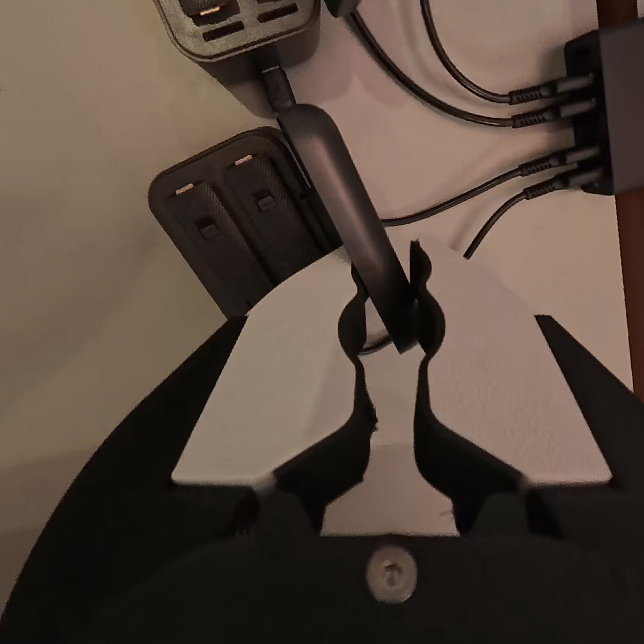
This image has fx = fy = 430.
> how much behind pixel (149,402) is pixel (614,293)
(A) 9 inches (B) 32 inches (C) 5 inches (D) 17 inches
(C) 5 inches
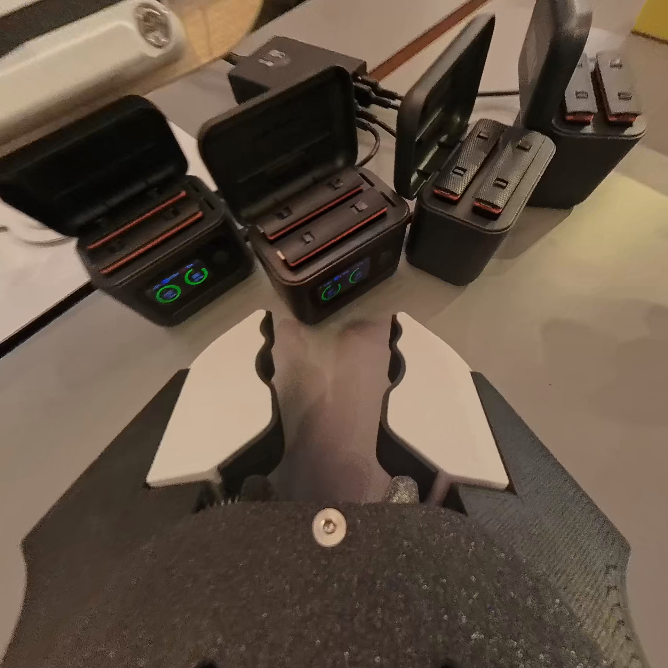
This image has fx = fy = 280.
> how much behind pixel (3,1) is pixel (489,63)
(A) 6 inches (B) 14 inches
(A) 6 inches
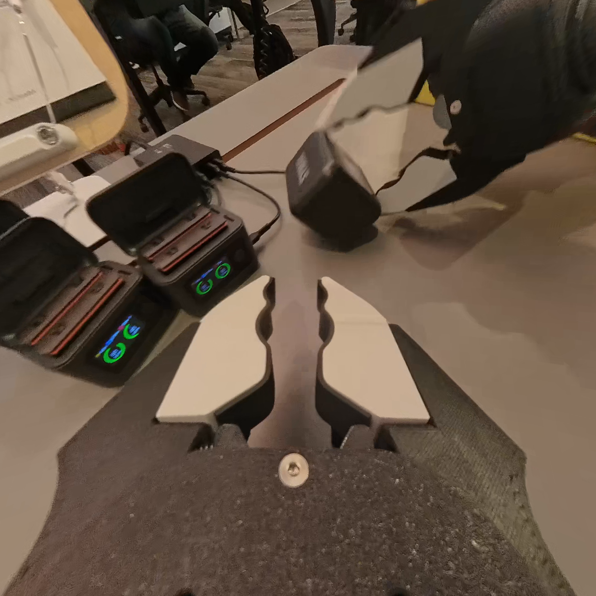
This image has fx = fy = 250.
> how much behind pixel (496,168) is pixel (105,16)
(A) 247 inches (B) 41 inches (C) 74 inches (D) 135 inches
(B) 41 inches
